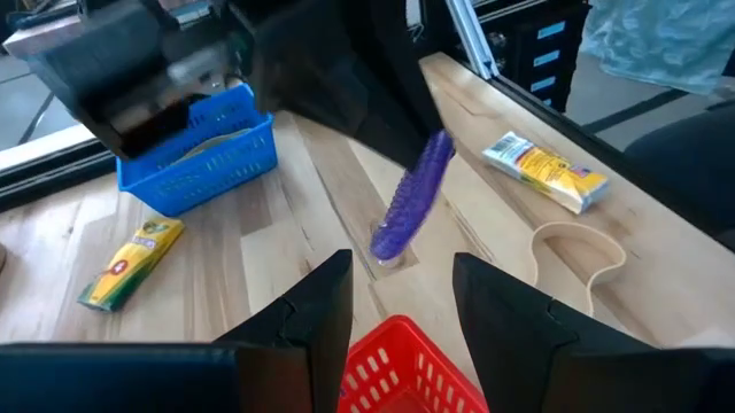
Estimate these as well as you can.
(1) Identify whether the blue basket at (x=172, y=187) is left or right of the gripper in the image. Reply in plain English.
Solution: From the hand's current position, the blue basket at (x=172, y=187) is to the left.
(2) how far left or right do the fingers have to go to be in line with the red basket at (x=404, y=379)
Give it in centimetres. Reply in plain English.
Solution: Measured left/right from the fingertips, the red basket at (x=404, y=379) sits 1.0 cm to the right.
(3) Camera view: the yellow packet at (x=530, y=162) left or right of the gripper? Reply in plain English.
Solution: From the hand's current position, the yellow packet at (x=530, y=162) is to the right.
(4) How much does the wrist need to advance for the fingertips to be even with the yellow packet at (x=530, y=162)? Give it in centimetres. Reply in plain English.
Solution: The remaining forward travel before the fingers are even with the yellow packet at (x=530, y=162) is 20.3 cm.
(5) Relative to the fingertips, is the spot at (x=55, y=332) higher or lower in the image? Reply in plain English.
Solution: In the image, the spot at (x=55, y=332) appears lower than the fingertips.
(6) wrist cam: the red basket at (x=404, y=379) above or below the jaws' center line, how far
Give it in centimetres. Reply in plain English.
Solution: The vertical component of the red basket at (x=404, y=379)'s offset from the gripper axis, in the wrist image, is 11.1 cm down.
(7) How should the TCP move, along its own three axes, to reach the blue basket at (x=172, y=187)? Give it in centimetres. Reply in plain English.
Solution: In the end effector's own frame, reaching the blue basket at (x=172, y=187) takes a move of 20.0 cm to the left, 4.6 cm down and 24.3 cm forward.
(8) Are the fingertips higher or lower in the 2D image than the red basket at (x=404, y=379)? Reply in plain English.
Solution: In the 2D image, the fingertips appear higher than the red basket at (x=404, y=379).
